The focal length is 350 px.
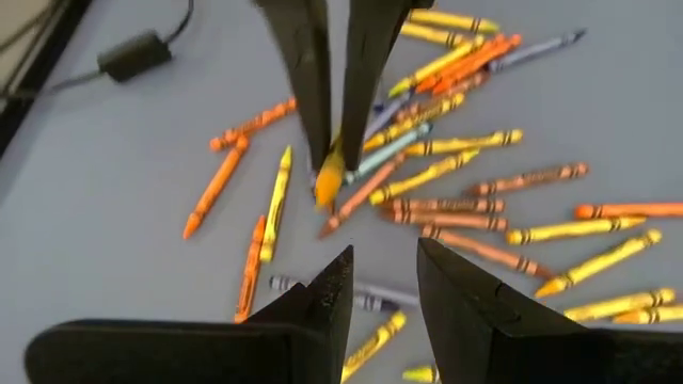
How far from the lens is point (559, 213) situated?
0.244 metres

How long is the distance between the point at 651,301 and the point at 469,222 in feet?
0.388

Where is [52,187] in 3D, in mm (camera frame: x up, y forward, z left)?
(7, 296, 253)

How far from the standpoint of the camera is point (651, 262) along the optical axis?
22.7cm

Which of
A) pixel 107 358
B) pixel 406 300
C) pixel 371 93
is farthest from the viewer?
pixel 406 300

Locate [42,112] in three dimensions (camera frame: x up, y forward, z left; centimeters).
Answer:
(8.0, 32.6, 28.9)

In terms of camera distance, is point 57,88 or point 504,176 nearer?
point 504,176

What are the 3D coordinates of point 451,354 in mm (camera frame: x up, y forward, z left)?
(-36, 77, -24)

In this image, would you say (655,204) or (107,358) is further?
(655,204)

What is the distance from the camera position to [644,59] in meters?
0.280

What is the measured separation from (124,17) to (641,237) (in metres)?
0.502

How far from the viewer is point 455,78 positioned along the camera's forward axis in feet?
0.944

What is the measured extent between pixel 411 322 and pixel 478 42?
0.239 m

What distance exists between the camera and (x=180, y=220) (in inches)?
10.76

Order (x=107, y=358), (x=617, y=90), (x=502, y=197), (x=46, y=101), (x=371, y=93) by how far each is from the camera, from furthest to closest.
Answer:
(x=46, y=101)
(x=617, y=90)
(x=502, y=197)
(x=371, y=93)
(x=107, y=358)

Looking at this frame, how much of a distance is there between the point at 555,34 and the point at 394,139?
0.174 meters

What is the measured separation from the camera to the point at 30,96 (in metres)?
0.321

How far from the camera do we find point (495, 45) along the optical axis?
294 mm

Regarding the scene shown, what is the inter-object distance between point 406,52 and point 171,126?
21.9 centimetres

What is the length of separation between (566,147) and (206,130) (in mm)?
293

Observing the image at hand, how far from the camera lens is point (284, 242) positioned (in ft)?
0.848

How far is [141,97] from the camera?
321mm

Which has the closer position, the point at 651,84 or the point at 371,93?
the point at 371,93
